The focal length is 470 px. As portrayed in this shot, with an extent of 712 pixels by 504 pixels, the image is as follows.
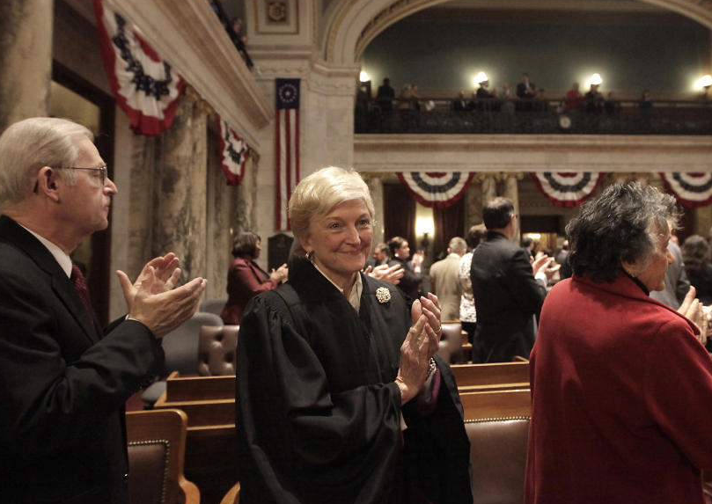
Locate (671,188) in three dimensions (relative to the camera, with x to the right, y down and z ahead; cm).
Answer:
(932, -187, 1423)

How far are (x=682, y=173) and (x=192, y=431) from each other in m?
16.3

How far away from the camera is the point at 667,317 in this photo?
130 centimetres

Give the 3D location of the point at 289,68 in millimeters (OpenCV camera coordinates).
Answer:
(-1643, -4563, 11825)

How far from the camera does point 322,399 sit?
4.28 ft

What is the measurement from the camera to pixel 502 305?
132 inches

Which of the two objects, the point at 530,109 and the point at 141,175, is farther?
the point at 530,109

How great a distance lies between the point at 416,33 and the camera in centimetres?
1867

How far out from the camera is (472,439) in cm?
225

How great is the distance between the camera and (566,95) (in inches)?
685

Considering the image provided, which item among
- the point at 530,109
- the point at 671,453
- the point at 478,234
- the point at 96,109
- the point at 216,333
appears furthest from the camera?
the point at 530,109

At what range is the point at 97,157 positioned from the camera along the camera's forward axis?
1352 mm

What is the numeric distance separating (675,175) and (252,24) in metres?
12.8

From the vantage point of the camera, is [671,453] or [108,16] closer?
[671,453]

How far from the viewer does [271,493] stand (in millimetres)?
1253

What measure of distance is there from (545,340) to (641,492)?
483 millimetres

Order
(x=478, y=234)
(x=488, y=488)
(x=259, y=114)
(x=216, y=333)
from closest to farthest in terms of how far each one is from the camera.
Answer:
(x=488, y=488), (x=216, y=333), (x=478, y=234), (x=259, y=114)

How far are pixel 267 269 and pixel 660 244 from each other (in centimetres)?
1052

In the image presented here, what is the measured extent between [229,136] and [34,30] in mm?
5319

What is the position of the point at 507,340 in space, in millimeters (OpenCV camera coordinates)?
(1086, 639, 3421)

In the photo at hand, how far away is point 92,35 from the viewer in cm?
634

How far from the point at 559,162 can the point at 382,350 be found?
14.3 metres

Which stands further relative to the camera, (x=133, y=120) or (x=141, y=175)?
(x=141, y=175)
